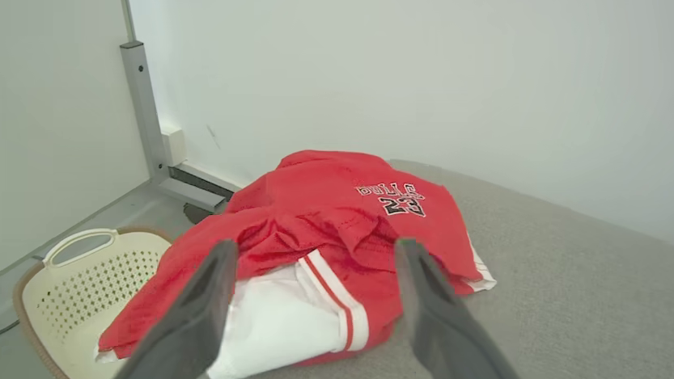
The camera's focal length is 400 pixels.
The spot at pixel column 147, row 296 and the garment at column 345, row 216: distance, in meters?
Approximately 0.188 m.
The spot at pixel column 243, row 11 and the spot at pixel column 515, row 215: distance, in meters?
Approximately 0.592 m.
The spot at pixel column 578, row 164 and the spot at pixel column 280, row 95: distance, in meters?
Approximately 0.516 m.
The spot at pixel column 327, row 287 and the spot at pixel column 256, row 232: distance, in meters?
Approximately 0.082 m.
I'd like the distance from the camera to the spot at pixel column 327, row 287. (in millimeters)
Roughly 264 mm from the viewpoint.
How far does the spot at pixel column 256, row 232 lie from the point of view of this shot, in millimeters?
I'd estimate 312 mm.
